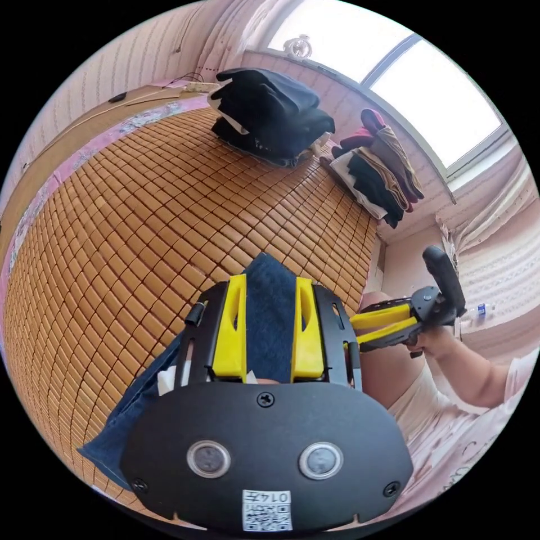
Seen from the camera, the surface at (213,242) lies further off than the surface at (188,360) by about 205 mm.
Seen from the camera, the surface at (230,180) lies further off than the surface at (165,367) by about 153 mm.
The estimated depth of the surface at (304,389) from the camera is 48 mm.
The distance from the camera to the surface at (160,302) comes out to 207 mm.
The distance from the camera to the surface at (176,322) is 206 mm.
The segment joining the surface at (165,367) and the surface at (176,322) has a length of 70 mm.
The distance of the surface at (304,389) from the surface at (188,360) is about 54 mm.
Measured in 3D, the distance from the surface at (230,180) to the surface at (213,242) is 176 mm.
